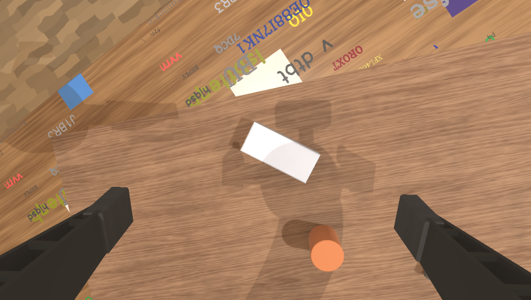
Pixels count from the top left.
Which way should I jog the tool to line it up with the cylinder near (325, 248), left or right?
right
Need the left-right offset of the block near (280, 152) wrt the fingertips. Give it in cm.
right: 1.6
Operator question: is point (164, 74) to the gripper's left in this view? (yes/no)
yes
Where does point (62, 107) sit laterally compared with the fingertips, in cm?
left: 28.0
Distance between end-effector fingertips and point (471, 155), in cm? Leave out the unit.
34.2
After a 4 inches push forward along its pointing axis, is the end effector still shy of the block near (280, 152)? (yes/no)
yes
